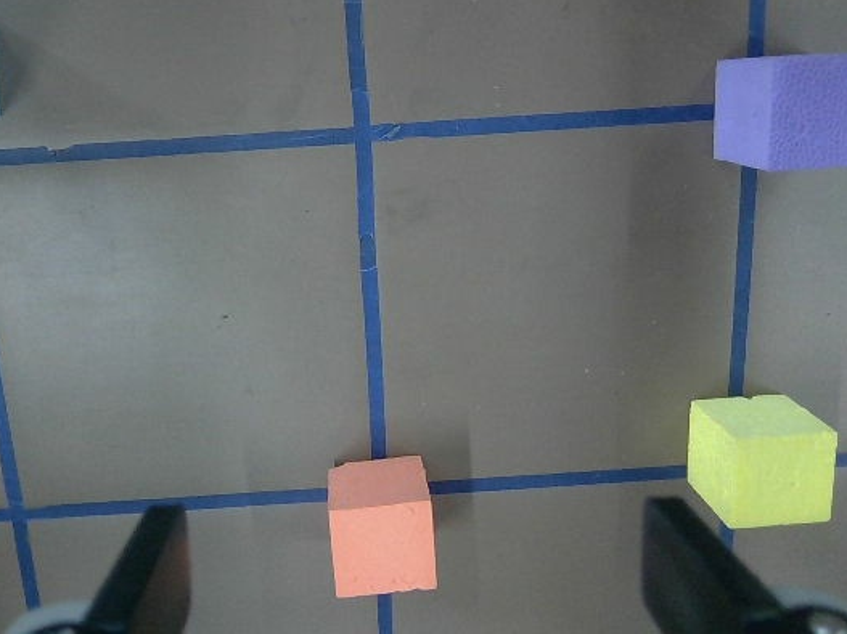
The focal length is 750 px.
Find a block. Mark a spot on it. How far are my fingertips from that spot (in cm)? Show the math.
Where the fingertips would meet: at (410, 517), depth ~ 16.0 cm
Block: at (761, 453), depth ~ 43.1 cm
Forward = object depth - fingertip depth = 43.1 - 16.0 = 27.1 cm
Right of the fingertips ~ 22.3 cm
Down from the fingertips ~ 6.1 cm
Total distance = sqrt(forward**2 + right**2 + down**2) = sqrt(27.1**2 + 22.3**2 + 6.1**2) = 35.6 cm
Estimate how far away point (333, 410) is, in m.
0.488
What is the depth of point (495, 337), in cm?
47.8
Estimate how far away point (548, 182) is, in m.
0.457
